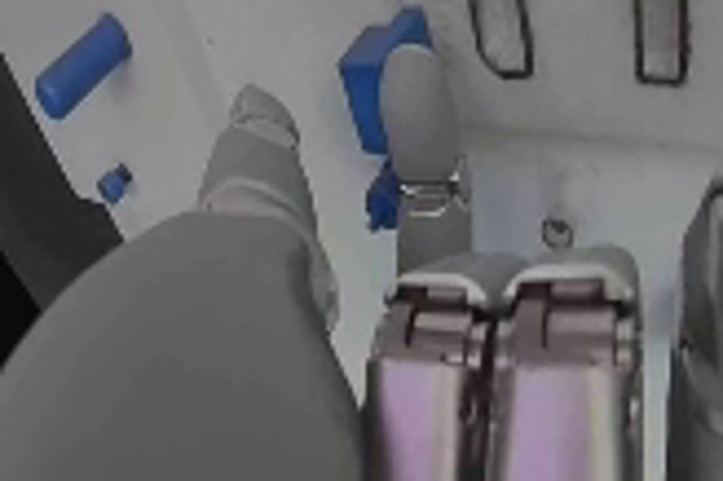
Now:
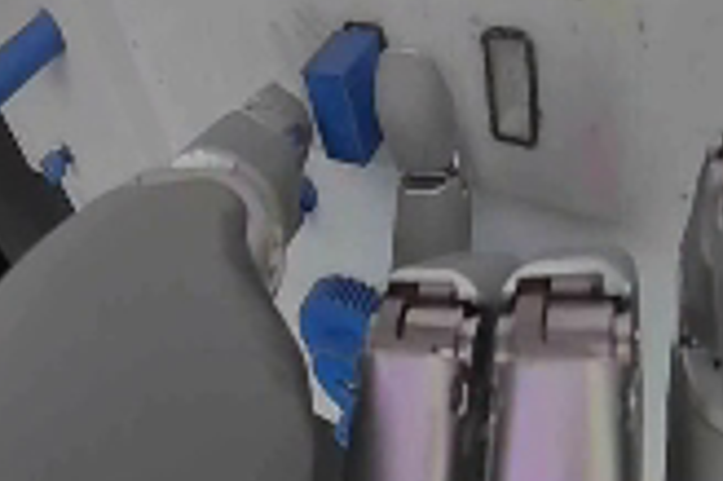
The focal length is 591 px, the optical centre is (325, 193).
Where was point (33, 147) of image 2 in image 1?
[84, 173]
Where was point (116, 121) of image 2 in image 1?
[188, 127]
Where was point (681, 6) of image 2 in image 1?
out of view
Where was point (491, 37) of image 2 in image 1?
out of view
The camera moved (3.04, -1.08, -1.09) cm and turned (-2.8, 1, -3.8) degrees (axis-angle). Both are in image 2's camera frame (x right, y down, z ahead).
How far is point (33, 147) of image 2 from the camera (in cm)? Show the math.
Match in image 1: (84, 173)
Lens distortion: too large to triangulate
Depth by eye ≈ 30.3 cm
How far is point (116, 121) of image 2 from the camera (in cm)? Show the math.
Match in image 1: (188, 127)
Lens distortion: too large to triangulate
Depth by eye ≈ 22.7 cm
